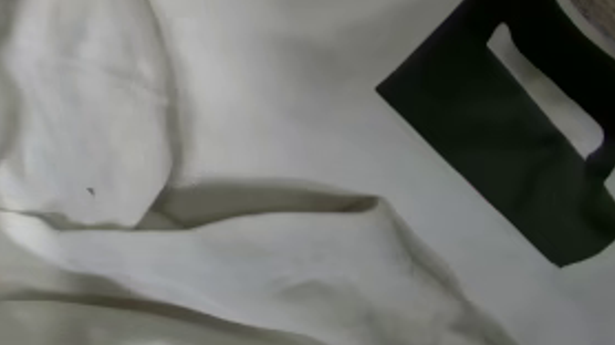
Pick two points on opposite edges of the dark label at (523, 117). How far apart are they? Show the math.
True size ≈ 4.5 cm
Opposite edges: (465, 177), (596, 45)
Apparent size = √((596 − 465)² + (177 − 45)²) = 186 px
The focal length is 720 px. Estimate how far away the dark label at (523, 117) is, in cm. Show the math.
Distance from the camera = focal length × true size / apparent size = 720 × 4.5 / 186 = 17.4 cm
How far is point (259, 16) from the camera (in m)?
0.159
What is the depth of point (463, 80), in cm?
17.2
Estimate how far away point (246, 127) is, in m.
0.177
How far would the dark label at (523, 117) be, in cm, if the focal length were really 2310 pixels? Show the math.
Distance from the camera = focal length × true size / apparent size = 2310 × 4.5 / 186 = 55.9 cm
